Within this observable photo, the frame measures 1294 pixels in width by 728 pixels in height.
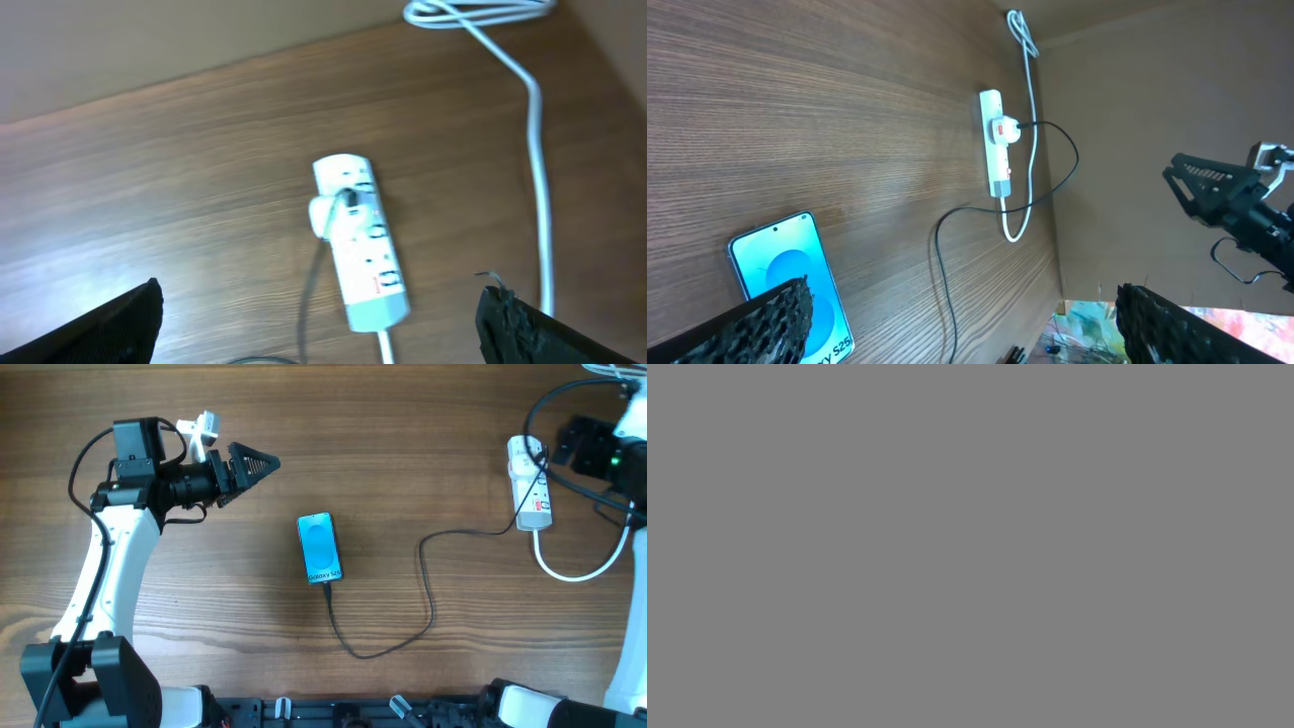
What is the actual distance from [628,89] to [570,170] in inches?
5.99

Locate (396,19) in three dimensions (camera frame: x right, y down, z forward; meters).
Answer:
(0.119, -0.255, 0.515)

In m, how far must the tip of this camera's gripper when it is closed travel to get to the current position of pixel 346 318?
0.300

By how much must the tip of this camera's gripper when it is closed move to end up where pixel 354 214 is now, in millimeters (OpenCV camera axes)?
(37, 0, 257)

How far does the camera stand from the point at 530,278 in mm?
366

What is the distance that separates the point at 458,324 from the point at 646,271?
0.215 m

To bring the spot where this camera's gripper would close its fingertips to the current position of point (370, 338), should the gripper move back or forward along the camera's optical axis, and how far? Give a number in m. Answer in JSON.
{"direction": "forward", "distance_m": 0.265}

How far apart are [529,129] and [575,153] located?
0.203 feet

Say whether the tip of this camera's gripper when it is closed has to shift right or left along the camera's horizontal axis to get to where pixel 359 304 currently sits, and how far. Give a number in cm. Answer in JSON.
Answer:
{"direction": "right", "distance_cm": 4.2}

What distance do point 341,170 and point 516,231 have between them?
0.218 metres

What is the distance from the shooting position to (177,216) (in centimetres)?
43.2

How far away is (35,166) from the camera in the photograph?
48.0 cm

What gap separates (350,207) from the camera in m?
0.354

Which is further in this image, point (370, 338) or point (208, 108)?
point (208, 108)

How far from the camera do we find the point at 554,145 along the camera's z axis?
1.374ft

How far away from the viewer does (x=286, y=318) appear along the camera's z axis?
0.374 meters

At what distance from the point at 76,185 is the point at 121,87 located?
0.532ft

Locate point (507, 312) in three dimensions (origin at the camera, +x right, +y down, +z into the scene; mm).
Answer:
(46, 32, 80)

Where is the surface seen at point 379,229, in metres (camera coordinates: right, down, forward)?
(0.069, 0.057, 0.381)

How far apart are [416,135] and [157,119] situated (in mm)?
379

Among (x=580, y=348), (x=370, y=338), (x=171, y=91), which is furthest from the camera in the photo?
(x=171, y=91)

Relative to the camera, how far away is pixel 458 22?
1.612 feet

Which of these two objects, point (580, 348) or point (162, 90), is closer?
point (580, 348)

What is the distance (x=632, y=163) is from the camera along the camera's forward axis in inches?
15.78

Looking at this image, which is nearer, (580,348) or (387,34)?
(580,348)

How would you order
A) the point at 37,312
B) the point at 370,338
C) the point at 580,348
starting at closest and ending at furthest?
the point at 580,348 < the point at 370,338 < the point at 37,312

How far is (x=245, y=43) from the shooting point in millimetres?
487
